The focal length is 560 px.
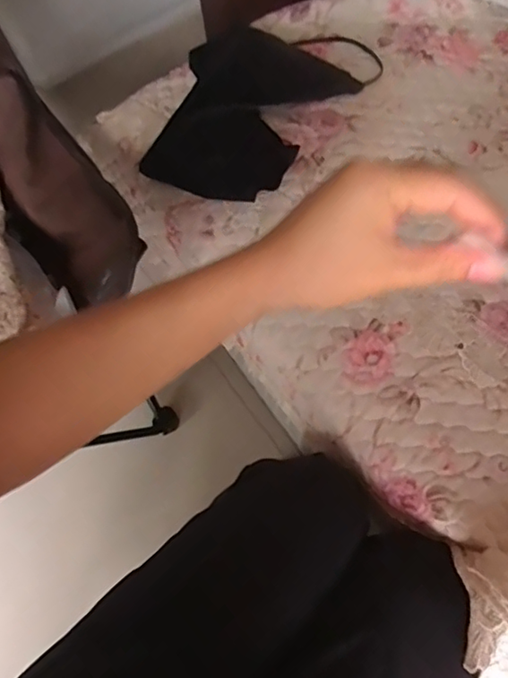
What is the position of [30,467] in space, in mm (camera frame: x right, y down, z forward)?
(-117, 68, 295)

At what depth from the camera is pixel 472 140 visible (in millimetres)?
598

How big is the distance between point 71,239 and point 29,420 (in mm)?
374

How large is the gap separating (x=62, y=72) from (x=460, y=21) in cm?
70.2

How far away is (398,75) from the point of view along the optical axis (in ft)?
2.115

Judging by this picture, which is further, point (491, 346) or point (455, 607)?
point (491, 346)

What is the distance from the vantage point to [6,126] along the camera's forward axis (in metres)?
0.648

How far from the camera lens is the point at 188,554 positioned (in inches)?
18.28

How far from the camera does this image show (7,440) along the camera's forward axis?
0.276 meters

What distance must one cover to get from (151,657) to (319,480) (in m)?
0.190

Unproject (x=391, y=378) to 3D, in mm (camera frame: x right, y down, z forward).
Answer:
(123, 36, 492)

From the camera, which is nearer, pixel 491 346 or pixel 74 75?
pixel 491 346

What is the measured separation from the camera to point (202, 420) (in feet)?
3.045

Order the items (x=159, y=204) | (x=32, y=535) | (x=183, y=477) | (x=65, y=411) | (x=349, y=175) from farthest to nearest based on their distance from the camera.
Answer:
(x=183, y=477) > (x=32, y=535) > (x=159, y=204) > (x=65, y=411) > (x=349, y=175)

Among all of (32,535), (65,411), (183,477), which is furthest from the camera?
(183,477)

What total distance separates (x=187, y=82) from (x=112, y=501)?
1.947ft

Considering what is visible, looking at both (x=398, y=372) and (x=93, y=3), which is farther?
(x=93, y=3)

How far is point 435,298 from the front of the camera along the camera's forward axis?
516mm

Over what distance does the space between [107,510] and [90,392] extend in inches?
24.02

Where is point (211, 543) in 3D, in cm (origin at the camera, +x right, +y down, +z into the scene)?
(-3.5, 17.2, 46.8)

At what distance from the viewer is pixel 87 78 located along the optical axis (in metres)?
1.060

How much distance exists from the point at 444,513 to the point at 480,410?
3.67 inches

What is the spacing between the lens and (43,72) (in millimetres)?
1006
